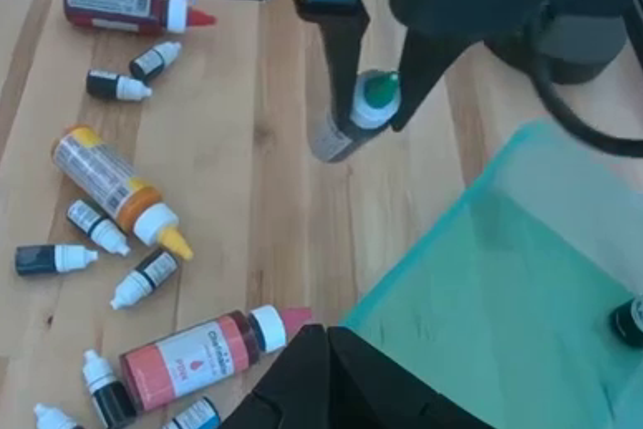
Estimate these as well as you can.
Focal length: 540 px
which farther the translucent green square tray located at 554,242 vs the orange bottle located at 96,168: The translucent green square tray.
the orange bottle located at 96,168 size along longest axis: 0.116 m.
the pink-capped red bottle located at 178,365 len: 0.122 m.
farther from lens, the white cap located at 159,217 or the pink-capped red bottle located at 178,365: The white cap.
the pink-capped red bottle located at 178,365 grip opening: 0.033 m.
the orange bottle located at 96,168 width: 0.030 m.
